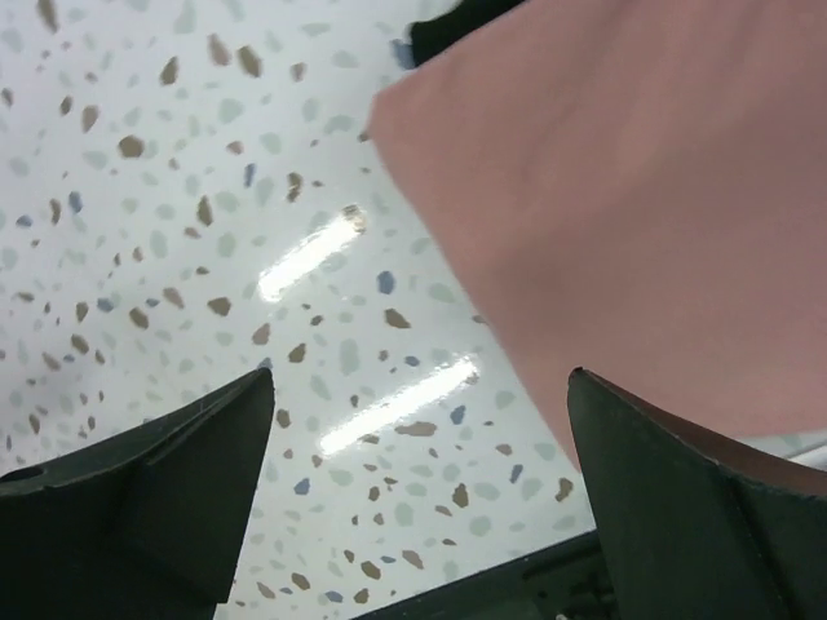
| end effector to the pink cloth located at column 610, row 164 axial | 11.5 cm |
| the pink cloth side relative to gripper (left/right) | Right |
